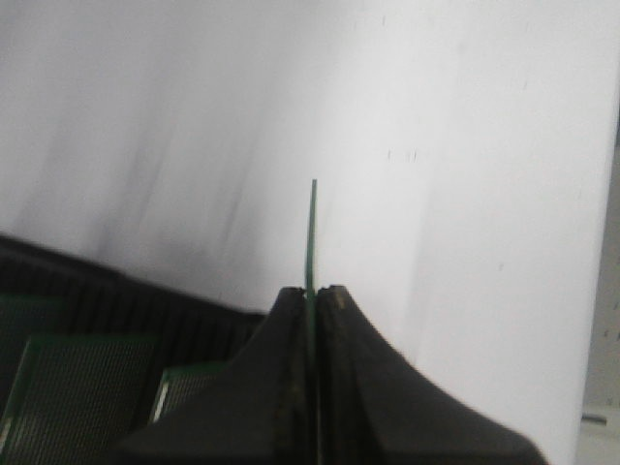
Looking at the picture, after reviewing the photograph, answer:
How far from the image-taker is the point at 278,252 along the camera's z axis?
0.301m

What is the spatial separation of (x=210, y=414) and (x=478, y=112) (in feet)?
0.984

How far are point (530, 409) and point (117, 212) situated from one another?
0.912 feet

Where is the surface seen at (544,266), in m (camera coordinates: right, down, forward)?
(0.144, 0.034, 0.295)

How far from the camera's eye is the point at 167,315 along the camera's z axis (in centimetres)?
25.9

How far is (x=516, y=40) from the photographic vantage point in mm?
328

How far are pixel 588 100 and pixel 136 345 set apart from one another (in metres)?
0.315

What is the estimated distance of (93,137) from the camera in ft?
1.046

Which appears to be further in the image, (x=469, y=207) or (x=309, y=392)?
(x=469, y=207)

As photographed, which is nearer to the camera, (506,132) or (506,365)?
(506,365)

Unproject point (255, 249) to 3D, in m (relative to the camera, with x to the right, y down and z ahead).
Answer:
(-0.035, 0.024, 0.301)

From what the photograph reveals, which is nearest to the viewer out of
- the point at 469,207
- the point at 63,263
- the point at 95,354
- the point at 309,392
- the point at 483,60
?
the point at 309,392

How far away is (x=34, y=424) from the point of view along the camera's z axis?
190mm

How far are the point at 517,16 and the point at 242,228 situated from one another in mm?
238

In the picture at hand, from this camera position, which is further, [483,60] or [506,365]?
[483,60]

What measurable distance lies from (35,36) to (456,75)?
0.963 feet

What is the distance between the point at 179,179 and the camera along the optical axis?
1.023ft

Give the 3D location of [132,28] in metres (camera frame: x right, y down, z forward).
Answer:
(-0.125, -0.128, 0.335)

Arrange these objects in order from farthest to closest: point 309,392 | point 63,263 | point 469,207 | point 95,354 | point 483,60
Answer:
point 483,60, point 469,207, point 63,263, point 95,354, point 309,392

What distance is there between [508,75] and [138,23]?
0.846 feet

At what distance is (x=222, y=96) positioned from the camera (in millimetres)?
324

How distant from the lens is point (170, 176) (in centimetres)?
31.2

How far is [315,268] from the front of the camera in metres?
0.299
